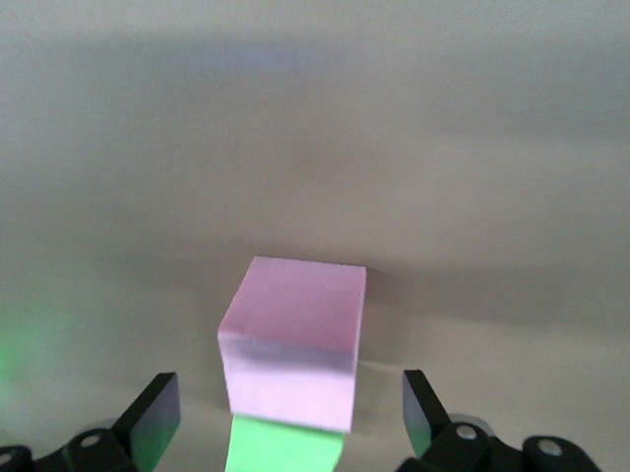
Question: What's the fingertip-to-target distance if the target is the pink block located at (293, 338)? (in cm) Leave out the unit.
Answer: 1.7

